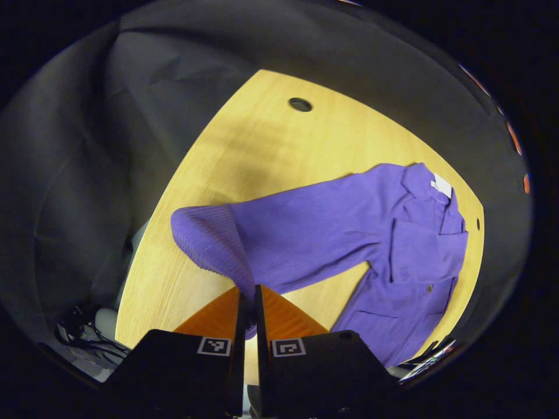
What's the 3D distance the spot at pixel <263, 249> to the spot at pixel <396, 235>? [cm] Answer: They're about 27.2 cm apart.
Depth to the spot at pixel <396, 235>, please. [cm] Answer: Its depth is about 32.5 cm.
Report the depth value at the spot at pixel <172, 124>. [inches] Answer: I'd say 24.8 in.
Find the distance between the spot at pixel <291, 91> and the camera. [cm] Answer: The camera is 41.2 cm from the spot at pixel <291, 91>.
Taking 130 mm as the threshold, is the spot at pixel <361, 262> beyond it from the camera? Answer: Yes.
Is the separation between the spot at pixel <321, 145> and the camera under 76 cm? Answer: Yes.
